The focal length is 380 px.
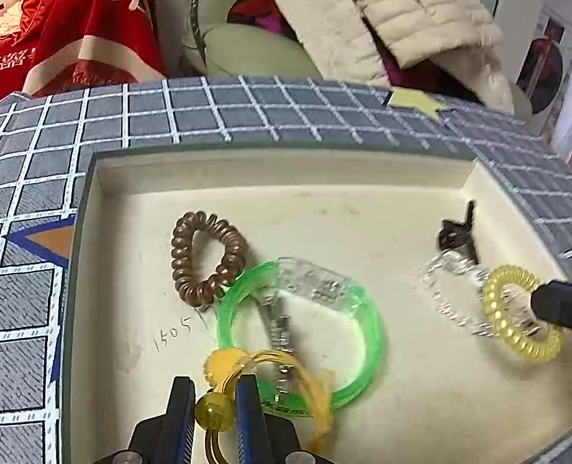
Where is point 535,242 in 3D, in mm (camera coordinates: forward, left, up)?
(242, -186, 0)

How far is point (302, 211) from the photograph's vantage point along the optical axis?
242mm

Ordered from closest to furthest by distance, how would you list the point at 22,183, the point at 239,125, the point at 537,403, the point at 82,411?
the point at 82,411, the point at 537,403, the point at 22,183, the point at 239,125

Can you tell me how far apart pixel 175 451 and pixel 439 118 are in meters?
0.457

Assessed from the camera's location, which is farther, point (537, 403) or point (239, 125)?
point (239, 125)

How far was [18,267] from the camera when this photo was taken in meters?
0.173

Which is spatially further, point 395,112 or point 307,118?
point 395,112

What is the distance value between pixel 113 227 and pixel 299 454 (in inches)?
6.80

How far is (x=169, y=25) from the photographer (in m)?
1.370

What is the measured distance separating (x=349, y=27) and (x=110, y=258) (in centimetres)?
63.4

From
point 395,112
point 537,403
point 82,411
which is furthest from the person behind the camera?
point 395,112

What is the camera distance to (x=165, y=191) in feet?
0.763

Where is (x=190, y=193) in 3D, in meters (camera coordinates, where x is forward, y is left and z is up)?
(0.236, 0.059, 0.025)

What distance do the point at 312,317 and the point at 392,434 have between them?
0.226 ft

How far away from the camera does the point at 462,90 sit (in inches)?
29.16

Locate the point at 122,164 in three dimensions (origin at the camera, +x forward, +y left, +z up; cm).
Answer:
(21.1, 9.5, 4.3)

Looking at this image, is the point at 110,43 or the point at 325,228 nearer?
the point at 325,228

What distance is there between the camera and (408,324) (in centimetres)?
19.4

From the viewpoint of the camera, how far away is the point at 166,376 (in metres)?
0.148

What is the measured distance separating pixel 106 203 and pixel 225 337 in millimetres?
115

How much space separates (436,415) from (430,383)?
1.7 centimetres

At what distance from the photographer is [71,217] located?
20.7 cm

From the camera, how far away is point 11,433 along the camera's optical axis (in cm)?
11.2
